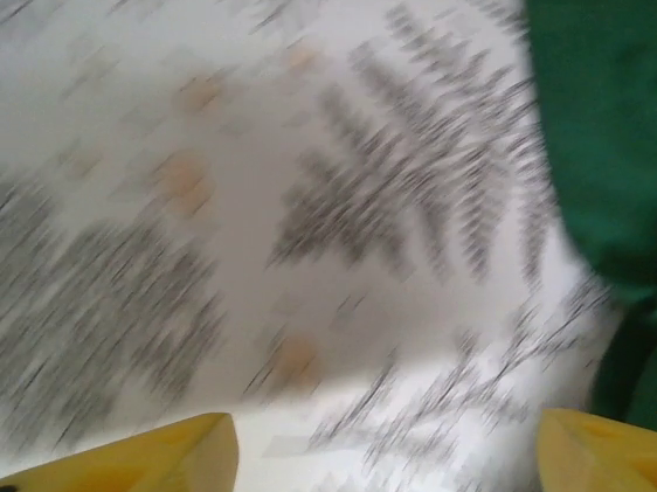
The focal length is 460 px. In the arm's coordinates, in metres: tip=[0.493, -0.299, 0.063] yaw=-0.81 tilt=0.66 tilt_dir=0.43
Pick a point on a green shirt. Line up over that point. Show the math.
Green shirt: pixel (643, 159)
Spot straight below the gripper: (354, 406)
Gap right in the image: about 0.101 m
Gap up in the image: about 0.080 m
Image right, in the arm's axes = (cos(yaw), sin(yaw)) = (cos(-0.81), sin(-0.81)) = (0.689, -0.724)
Image up, in the arm's axes = (-sin(yaw), cos(yaw)) = (0.724, 0.689)
Move = gap right * image right + gap up * image up = 0.101 * (0.689, -0.724) + 0.080 * (0.724, 0.689) = (0.128, -0.018) m
Goal = tip + move = (0.493, -0.299) + (0.128, -0.018) = (0.621, -0.317) m
Distance to move = sqrt(0.128^2 + (-0.018)^2) = 0.129 m
Already lined up (within 0.02 m)? 0.129 >= 0.02, so no
